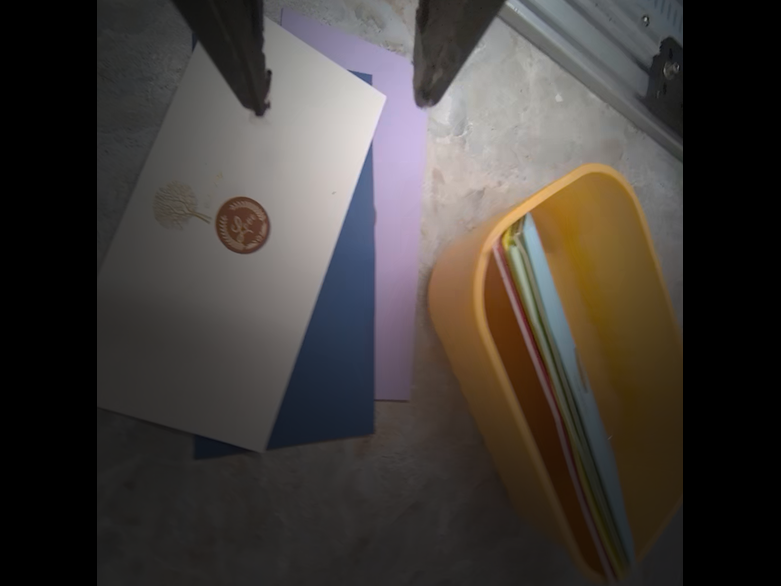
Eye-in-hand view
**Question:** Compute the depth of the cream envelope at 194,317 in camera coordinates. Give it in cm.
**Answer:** 21.6

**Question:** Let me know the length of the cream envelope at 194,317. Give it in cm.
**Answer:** 22.9

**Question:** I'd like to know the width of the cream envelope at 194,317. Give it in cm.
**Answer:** 11.6

